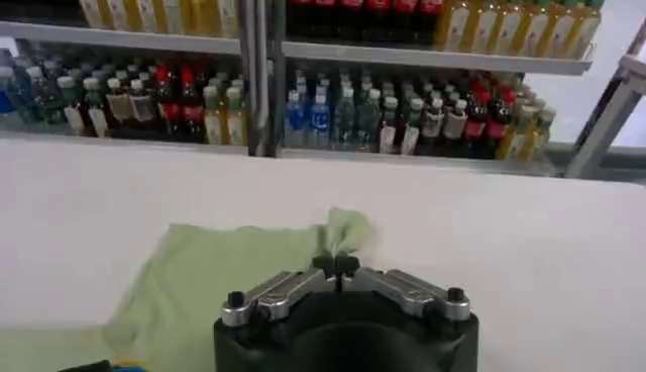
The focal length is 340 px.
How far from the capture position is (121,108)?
1.013 m

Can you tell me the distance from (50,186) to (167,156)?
0.296 feet

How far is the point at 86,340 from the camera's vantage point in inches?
6.72

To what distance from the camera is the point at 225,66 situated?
1.139 meters

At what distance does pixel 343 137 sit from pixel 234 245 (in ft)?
2.880

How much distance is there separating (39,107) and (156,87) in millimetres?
369

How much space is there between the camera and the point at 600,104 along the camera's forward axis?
3.011ft

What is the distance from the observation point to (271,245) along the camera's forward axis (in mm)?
234

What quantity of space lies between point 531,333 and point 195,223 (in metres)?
0.230

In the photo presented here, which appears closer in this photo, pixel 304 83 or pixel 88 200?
pixel 88 200

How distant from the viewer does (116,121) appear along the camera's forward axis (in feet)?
3.438

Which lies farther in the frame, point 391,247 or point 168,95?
point 168,95

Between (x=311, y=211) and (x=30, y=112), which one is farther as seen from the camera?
(x=30, y=112)

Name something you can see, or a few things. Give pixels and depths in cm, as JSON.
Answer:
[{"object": "green cloth", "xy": [242, 268], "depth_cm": 21.5}]

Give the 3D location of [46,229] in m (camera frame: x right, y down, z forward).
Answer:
(-0.194, 0.026, 0.228)

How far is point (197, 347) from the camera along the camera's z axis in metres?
0.172

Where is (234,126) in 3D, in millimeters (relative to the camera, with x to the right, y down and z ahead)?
(-292, -206, 1054)

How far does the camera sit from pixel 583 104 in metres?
1.547
